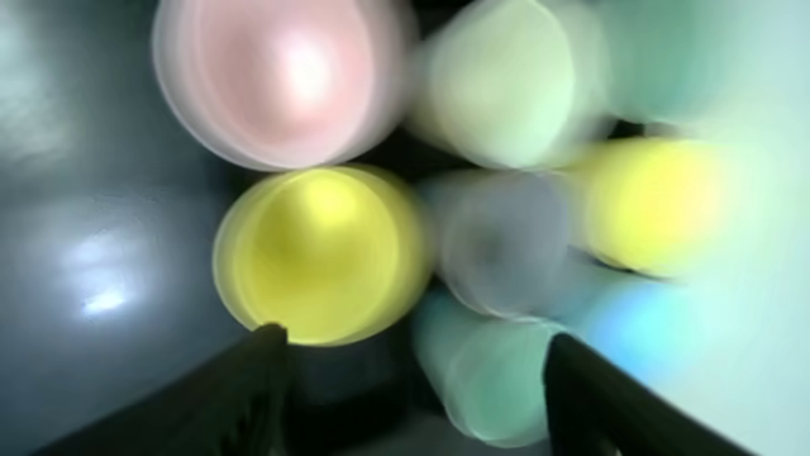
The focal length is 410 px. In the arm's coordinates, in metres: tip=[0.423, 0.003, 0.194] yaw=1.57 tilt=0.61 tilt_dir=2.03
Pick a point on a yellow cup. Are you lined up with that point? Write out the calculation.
Yellow cup: at (323, 255)
Going straight down, the gripper lands at: (296, 273)
Gap right in the picture ≈ 0.011 m
Gap up in the picture ≈ 0.007 m
Picture right, in the arm's axes = (cos(yaw), sin(yaw)) = (cos(1.57), sin(1.57)) = (0.001, 1.000)
Picture up, in the arm's axes = (-sin(yaw), cos(yaw)) = (-1.000, 0.001)
Move = gap right * picture right + gap up * picture up = 0.011 * (0.001, 1.000) + 0.007 * (-1.000, 0.001) = (-0.007, 0.011) m
New position = tip + move = (0.423, 0.003) + (-0.007, 0.011) = (0.416, 0.014) m
Distance to move = sqrt((-0.007)^2 + 0.011^2) = 0.013 m
Lined up (within 0.02 m)? 0.013 < 0.02, so yes
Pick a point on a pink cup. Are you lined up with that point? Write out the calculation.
Pink cup: at (281, 79)
Going straight down, the gripper lands at: (296, 273)
Gap right in the picture ≈ -0.003 m
Gap up in the picture ≈ 0.078 m
Picture right, in the arm's axes = (cos(yaw), sin(yaw)) = (cos(1.57), sin(1.57)) = (0.001, 1.000)
Picture up, in the arm's axes = (-sin(yaw), cos(yaw)) = (-1.000, 0.001)
Move = gap right * picture right + gap up * picture up = -0.003 * (0.001, 1.000) + 0.078 * (-1.000, 0.001) = (-0.078, -0.003) m
New position = tip + move = (0.423, 0.003) + (-0.078, -0.003) = (0.345, 0.000) m
Distance to move = sqrt((-0.078)^2 + (-0.003)^2) = 0.078 m
Lined up (within 0.02 m)? 0.078 >= 0.02, so no
